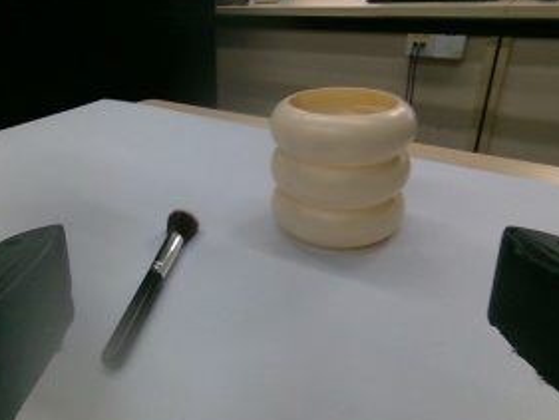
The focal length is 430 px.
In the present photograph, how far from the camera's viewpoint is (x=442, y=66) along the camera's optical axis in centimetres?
146.0

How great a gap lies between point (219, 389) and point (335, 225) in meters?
0.14

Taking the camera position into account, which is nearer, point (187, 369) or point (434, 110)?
point (187, 369)

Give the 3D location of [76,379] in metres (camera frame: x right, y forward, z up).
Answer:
(-0.106, 0.217, -0.089)

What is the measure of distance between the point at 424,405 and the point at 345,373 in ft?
0.13

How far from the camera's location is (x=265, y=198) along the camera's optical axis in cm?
39.8

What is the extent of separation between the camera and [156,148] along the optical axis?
0.51 m

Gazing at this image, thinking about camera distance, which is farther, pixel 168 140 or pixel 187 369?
pixel 168 140

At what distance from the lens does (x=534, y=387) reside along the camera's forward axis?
21.9 centimetres

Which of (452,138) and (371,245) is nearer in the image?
(371,245)

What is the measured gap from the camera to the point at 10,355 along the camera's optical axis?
6.2 centimetres

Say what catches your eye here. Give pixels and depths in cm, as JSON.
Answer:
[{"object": "brush", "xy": [152, 275], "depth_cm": 27.9}, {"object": "cup", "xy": [345, 168], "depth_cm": 29.2}]

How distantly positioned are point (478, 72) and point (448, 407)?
1.44 meters

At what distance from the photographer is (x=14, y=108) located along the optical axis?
91.8 cm

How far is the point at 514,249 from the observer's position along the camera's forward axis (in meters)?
0.08

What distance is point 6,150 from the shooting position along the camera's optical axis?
51.5 centimetres

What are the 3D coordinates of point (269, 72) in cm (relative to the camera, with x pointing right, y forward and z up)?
(-4.4, 175.8, 55.8)

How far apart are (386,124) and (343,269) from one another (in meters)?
0.10
